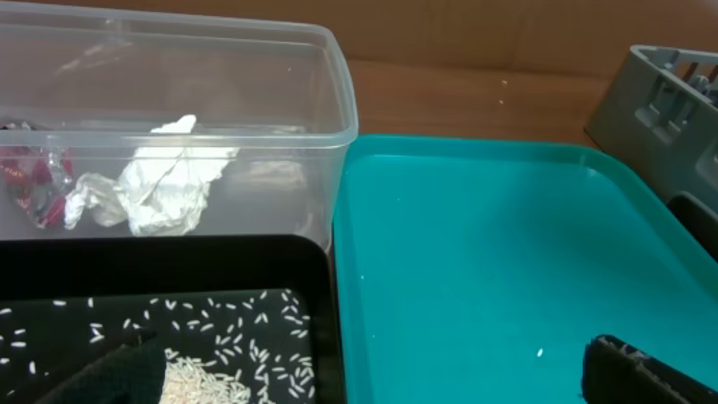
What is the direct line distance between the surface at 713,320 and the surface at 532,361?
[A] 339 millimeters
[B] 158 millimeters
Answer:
B
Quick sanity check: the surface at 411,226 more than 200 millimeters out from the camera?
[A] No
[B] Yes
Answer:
B
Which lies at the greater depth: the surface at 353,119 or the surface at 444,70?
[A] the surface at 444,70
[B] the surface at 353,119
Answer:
A
